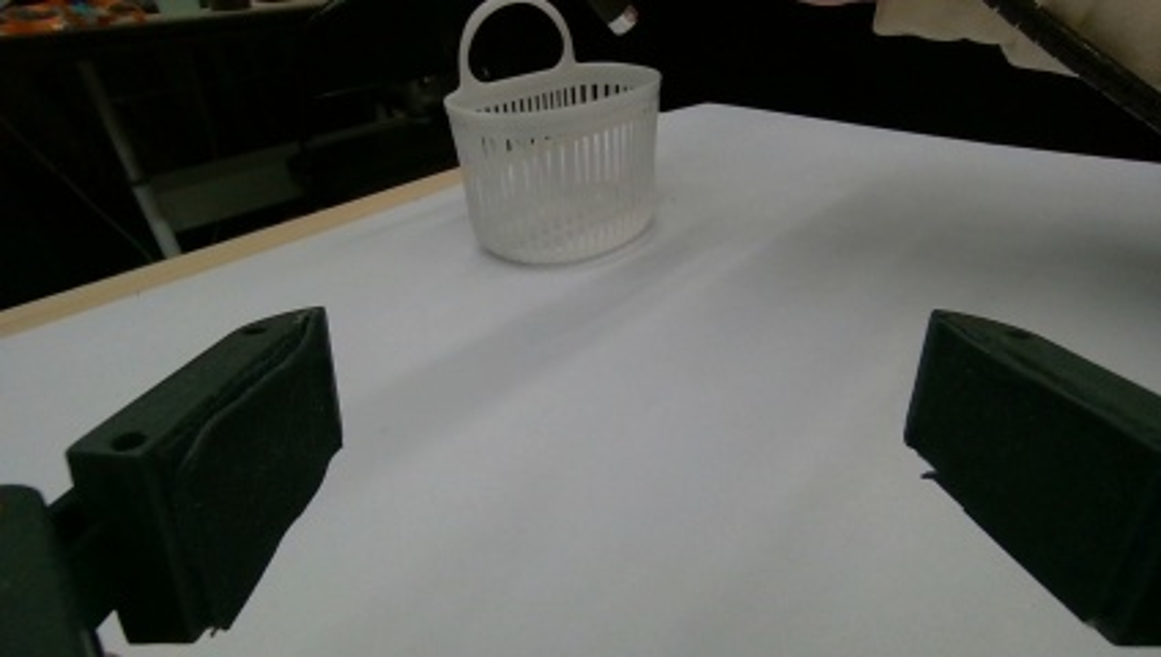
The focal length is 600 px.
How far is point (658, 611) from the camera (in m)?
0.178
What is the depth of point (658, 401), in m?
0.259
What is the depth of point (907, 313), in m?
0.308
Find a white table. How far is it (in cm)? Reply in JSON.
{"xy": [765, 340], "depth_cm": 29.4}
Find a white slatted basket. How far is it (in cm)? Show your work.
Position in the image: (554, 171)
Edge pixels: (453, 132), (655, 132)
Apparent size = 655 - 453 = 202 px
True size: about 11.9 cm
Distance from the camera = focal length * true size / apparent size = 600 * 11.9 / 202 = 35.3 cm
